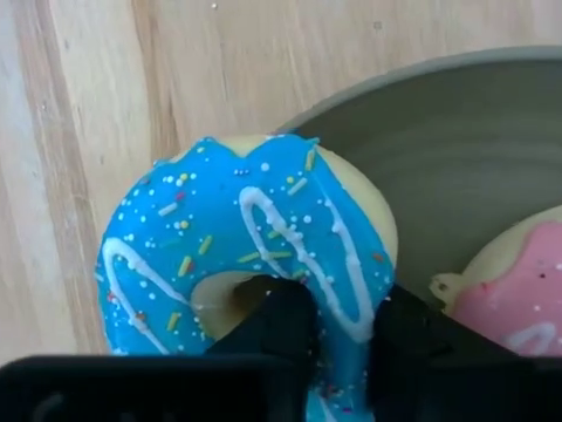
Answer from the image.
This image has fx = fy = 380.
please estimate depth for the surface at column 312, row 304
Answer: Close to 8.0 cm.
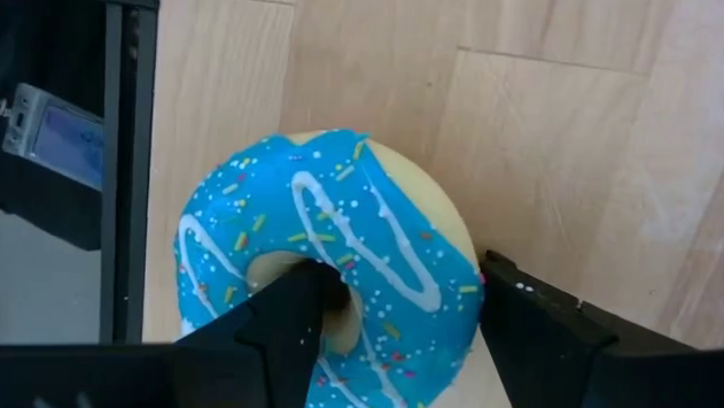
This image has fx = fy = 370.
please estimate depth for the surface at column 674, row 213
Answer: Close to 8.1 cm.
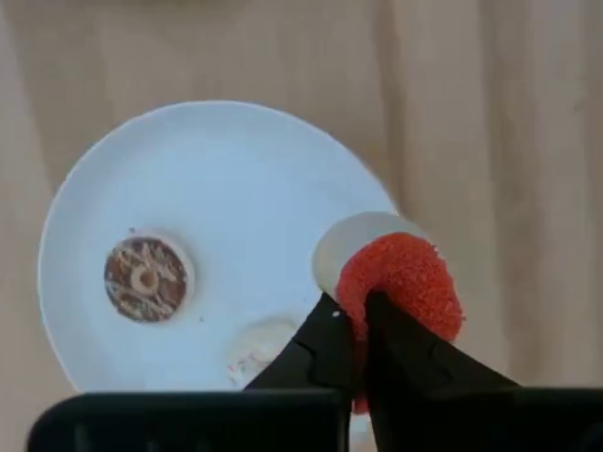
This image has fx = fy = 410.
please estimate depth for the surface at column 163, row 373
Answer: Close to 23.3 cm.
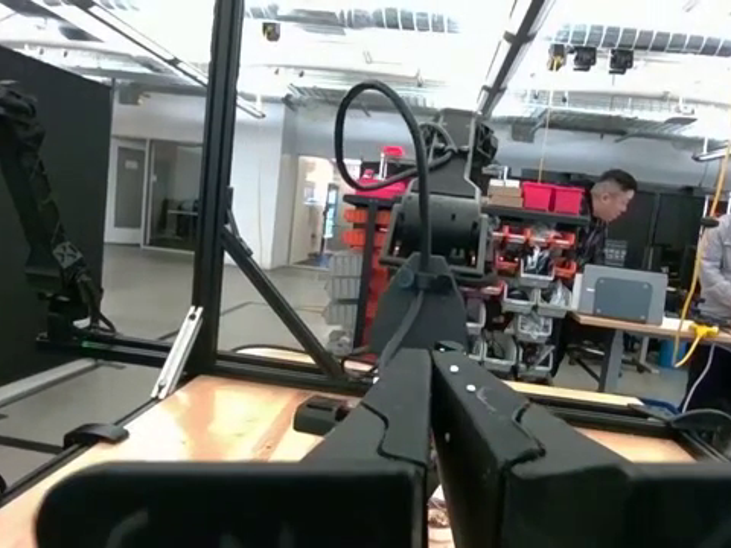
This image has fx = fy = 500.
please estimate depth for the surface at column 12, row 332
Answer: Close to 243.4 cm.
